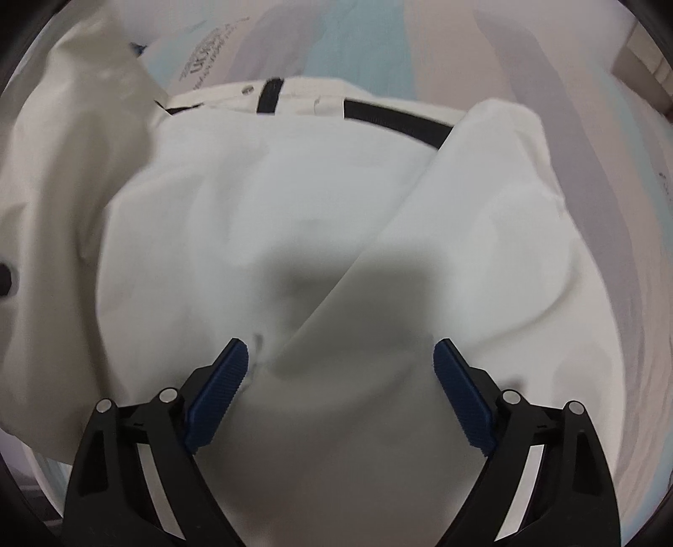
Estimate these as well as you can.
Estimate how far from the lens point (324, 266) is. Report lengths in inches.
4.9 inches
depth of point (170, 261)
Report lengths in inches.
4.9 inches
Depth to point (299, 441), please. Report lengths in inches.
4.1 inches
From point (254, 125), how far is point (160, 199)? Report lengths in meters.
0.076 meters
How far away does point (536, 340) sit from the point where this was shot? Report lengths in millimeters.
115 millimeters
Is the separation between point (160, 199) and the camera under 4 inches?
No
